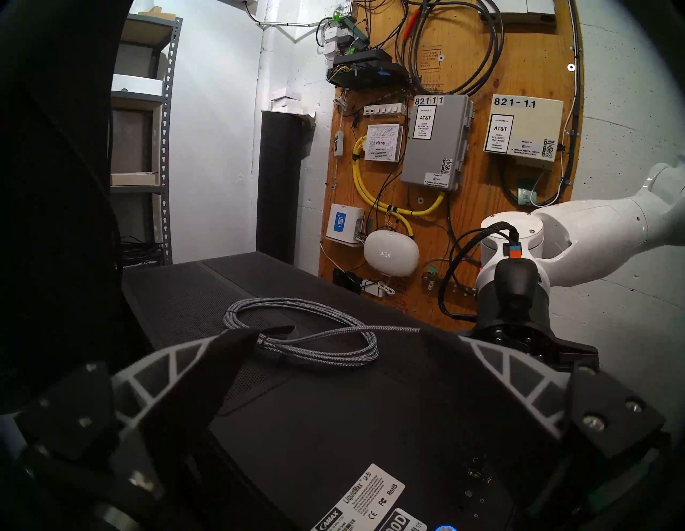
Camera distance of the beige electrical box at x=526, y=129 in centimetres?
approx. 79.3 centimetres
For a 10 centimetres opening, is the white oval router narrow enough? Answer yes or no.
no
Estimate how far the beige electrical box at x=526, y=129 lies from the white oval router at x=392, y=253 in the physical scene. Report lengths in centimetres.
approx. 71.1 centimetres
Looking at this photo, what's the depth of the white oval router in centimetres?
approx. 120.1 centimetres
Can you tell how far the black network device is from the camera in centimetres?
approx. 99.8 centimetres
